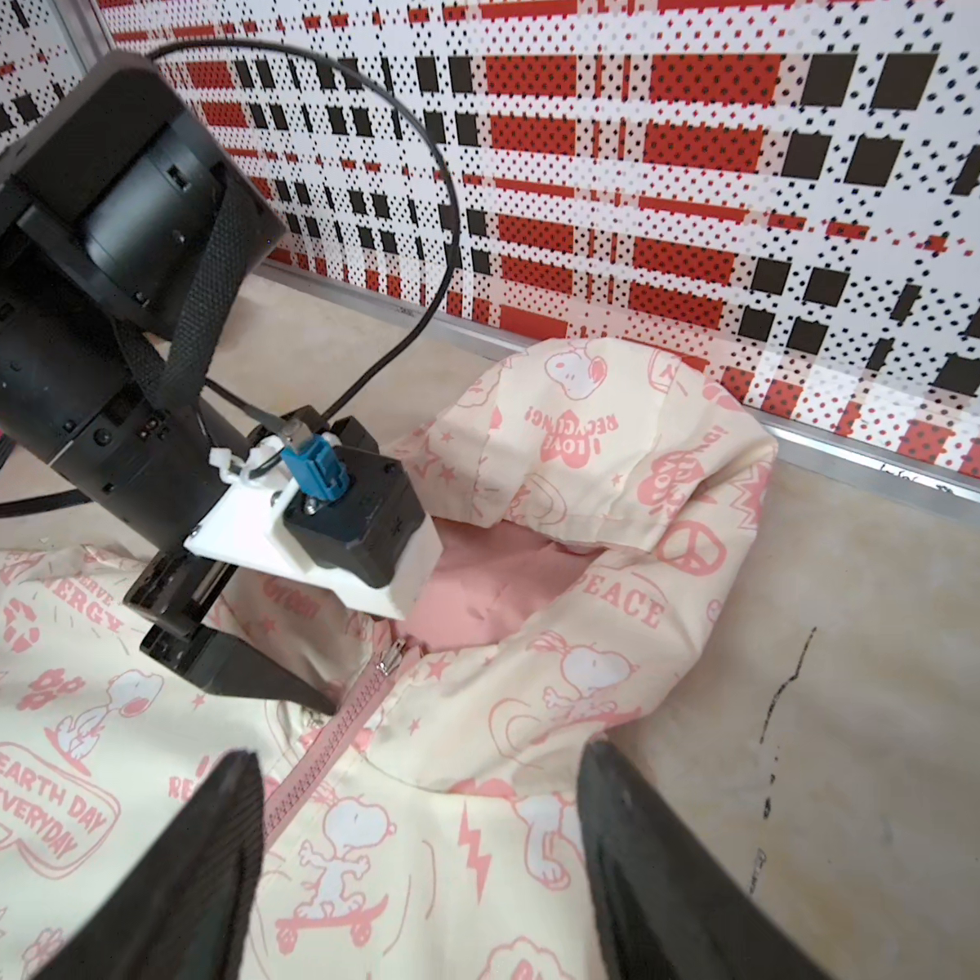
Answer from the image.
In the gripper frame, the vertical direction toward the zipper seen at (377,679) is down.
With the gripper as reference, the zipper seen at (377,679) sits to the left.
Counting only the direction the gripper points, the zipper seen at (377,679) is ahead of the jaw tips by 143 mm.
